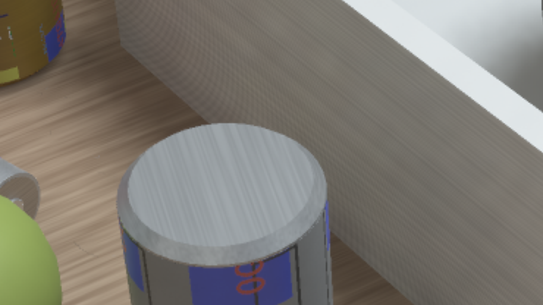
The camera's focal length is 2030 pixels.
Prompt: what is distance of the spot at x=461, y=272 to the camera
Roughly is fine.
Response: around 72 cm

Prompt: For the spot at x=279, y=219 and the spot at x=332, y=82, whose distance to the camera is larger?
Response: the spot at x=332, y=82

Prompt: Distance of the spot at x=416, y=151 from the lens? Roughly is fine.
Response: around 71 cm

Prompt: I'd like the distance from the camera to the spot at x=16, y=148. Roughly is fine.
Response: around 84 cm

Prompt: What's the depth of the spot at x=275, y=142 in this frame? Roughly is fine.
Response: around 65 cm

Prompt: Give me the direct distance from the spot at x=275, y=142 to the spot at x=16, y=148. Roughly is fine.
Response: around 22 cm

Prompt: Range to the spot at x=325, y=5? Roughly is fine.
Response: around 72 cm

